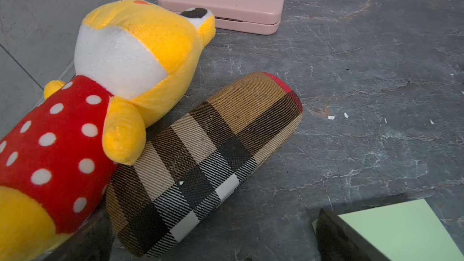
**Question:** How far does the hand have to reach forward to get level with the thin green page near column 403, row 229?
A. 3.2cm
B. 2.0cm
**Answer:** B

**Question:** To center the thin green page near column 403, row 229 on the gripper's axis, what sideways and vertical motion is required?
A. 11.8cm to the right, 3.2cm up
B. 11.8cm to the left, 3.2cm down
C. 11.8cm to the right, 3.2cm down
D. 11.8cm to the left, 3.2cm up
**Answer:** C

